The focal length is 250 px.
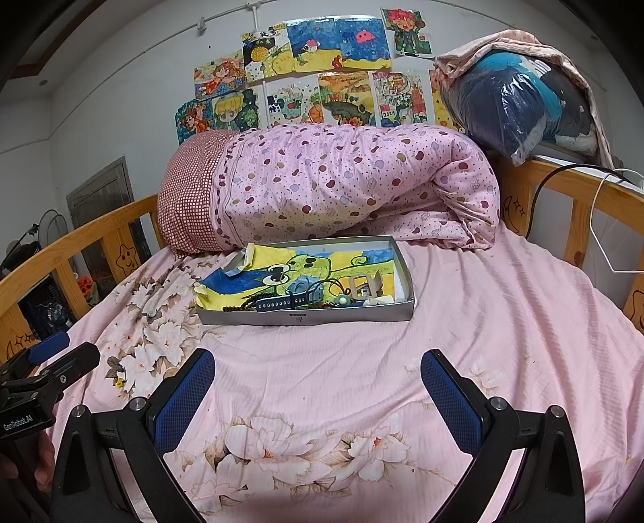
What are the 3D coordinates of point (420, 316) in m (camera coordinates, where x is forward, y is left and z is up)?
(0.320, -0.143, -0.050)

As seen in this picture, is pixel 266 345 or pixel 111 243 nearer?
pixel 266 345

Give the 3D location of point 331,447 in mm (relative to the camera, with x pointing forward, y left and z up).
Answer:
(189, -12, -154)

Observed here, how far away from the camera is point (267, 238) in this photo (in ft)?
1.946

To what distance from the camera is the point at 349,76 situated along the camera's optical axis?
0.909m

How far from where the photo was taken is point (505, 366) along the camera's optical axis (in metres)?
0.205

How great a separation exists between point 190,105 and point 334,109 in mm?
789

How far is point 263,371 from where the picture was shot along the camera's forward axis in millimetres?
287

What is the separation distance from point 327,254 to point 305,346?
0.899ft

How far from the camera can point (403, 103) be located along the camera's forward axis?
3.154 feet

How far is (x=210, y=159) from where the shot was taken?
59.2 centimetres

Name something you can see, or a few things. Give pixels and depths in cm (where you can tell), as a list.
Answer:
- shallow grey tray [306,318]: 34.4 cm
- dark bead bracelet [244,307]
- blue watch strap [282,304]: 34.0 cm

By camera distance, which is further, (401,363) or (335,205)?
(335,205)

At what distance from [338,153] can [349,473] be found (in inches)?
22.47

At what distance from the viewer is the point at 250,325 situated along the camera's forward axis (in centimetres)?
36.9

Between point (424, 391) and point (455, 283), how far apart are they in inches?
8.67

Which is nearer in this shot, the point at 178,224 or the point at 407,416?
the point at 407,416

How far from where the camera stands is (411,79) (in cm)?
88.7
